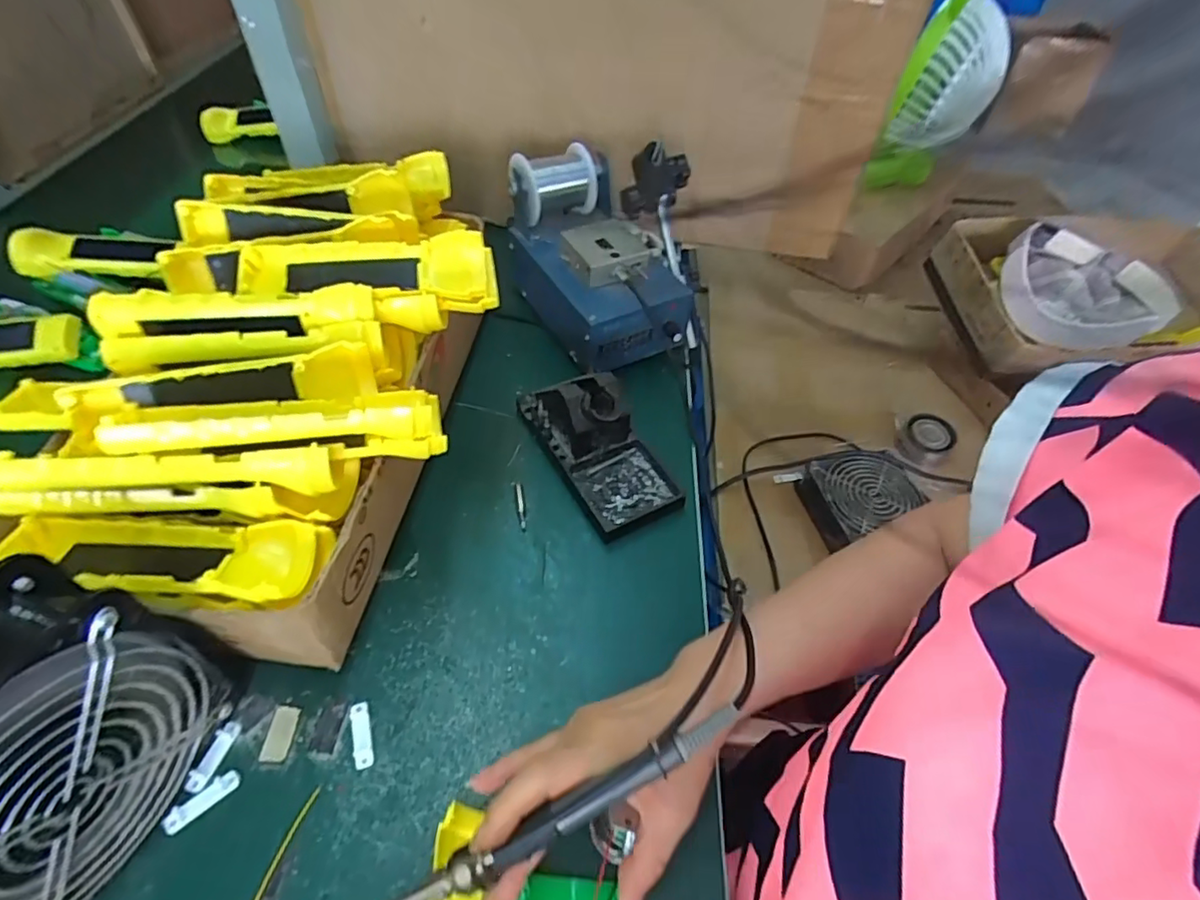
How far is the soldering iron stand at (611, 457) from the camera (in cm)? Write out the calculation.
Opposite edges: (559, 383), (640, 526)
Physical span ≈ 13.2 cm
Span in the image = √((640 − 559)² + (526 − 383)²) = 164 px
Focal length ≈ 590 px
Depth = focal length × physical span ÷ span in the image = 590 × 13.2 ÷ 164 = 47.5 cm
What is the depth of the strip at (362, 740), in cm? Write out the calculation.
Opposite edges: (357, 702), (364, 770)
Physical span ≈ 4.1 cm
Span in the image = √((364 − 357)² + (770 − 702)²) = 68 px
Depth = focal length × physical span ÷ span in the image = 590 × 4.1 ÷ 68 = 35.6 cm
